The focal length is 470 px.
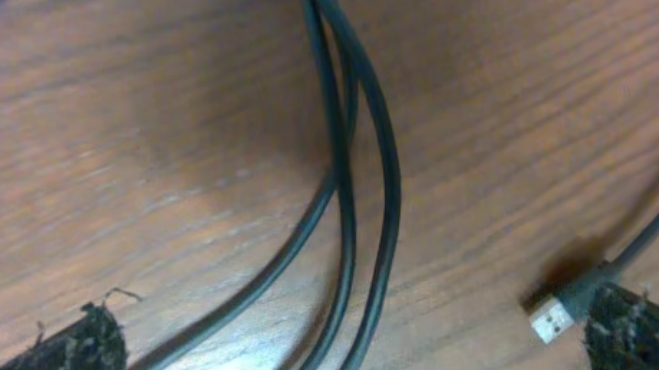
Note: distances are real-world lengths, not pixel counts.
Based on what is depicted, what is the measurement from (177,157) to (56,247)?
0.050 meters

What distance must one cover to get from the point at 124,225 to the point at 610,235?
0.173 m

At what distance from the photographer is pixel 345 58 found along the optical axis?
0.530 ft

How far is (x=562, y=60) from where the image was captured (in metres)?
0.165

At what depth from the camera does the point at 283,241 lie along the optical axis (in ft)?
0.534

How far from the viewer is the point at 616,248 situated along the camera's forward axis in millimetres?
168

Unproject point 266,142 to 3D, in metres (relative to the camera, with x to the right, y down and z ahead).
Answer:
(-0.022, -0.015, 0.161)

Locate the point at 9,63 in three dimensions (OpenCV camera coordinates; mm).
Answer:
(-108, -41, 157)

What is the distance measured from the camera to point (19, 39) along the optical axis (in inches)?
6.17

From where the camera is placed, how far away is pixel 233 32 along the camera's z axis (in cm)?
15.9

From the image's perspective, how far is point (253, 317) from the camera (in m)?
0.164

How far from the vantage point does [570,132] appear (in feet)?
0.546

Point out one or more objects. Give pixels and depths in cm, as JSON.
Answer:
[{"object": "silver-tipped plug", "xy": [552, 319], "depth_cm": 16.0}]

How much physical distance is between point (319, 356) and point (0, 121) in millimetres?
133

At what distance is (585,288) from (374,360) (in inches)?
3.06
